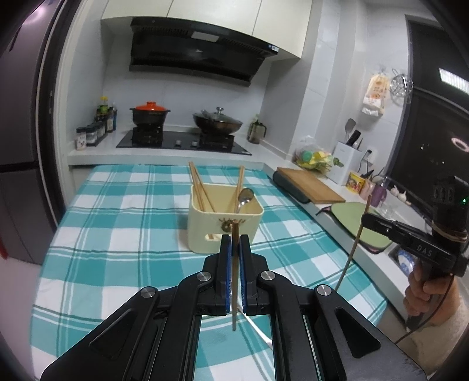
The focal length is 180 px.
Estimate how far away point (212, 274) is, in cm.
8.0
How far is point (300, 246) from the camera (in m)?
0.50
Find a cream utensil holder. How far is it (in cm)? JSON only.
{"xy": [202, 224], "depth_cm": 36.1}
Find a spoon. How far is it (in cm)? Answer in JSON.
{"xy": [246, 195], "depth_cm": 45.8}
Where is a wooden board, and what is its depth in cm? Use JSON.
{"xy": [316, 191], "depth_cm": 70.2}
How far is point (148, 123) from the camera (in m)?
0.86
